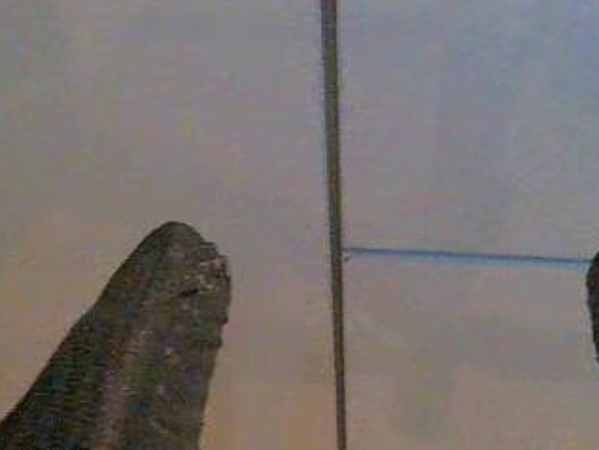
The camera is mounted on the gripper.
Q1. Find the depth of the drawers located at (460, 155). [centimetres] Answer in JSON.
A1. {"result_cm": 29.2}

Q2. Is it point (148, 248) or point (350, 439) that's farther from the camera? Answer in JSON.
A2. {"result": "point (350, 439)"}

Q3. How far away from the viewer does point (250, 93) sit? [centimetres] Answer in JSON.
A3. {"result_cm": 28.6}

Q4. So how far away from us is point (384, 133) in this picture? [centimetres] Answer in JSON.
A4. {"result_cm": 29.0}

